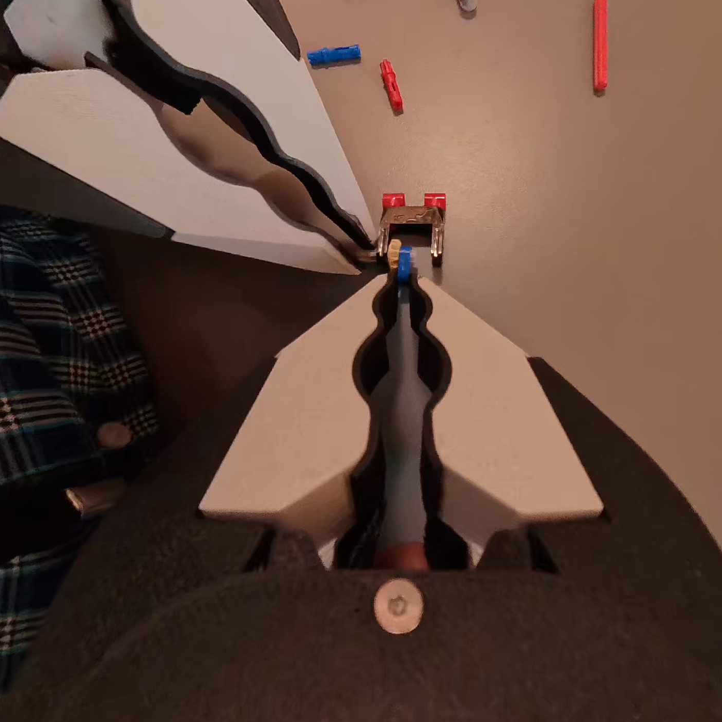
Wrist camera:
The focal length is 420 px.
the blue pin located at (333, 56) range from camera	17.5 cm
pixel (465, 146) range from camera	16.0 cm
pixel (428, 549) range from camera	14.1 cm
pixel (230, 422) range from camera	8.3 cm
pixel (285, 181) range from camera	17.6 cm
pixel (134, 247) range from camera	18.7 cm
